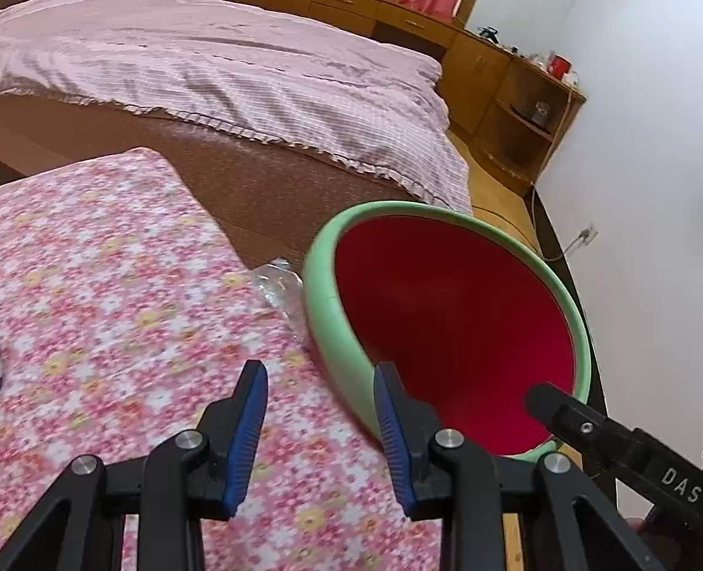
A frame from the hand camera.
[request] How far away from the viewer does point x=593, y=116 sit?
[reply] About 148.4 cm.
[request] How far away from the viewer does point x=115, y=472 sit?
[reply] About 6.3 cm.
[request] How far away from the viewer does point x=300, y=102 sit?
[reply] About 61.2 cm.
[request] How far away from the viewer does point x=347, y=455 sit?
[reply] About 16.7 cm.
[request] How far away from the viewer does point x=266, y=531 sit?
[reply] About 13.1 cm.
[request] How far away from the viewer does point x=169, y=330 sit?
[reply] About 18.0 cm.
